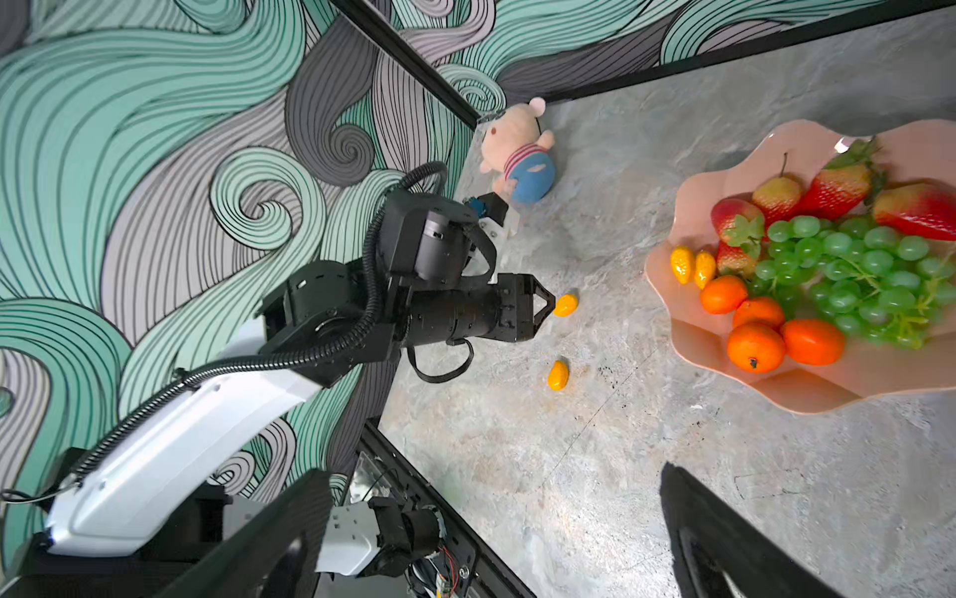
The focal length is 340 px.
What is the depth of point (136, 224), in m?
0.48
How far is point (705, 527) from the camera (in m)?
0.08
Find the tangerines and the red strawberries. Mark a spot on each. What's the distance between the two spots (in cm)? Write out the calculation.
Tangerines: at (755, 347), depth ≈ 29.4 cm
Red strawberries: at (840, 183), depth ≈ 29.4 cm
Difference across the image ≈ 15.4 cm
Depth difference = 29.4 − 29.4 = 0.0 cm
Distance = √(difference across the image² + depth difference²) = √(15.4² + 0.0²) = 15.4 cm
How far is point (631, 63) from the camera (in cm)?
55.7
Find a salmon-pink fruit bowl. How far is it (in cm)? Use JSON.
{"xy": [713, 176], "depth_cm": 36.9}
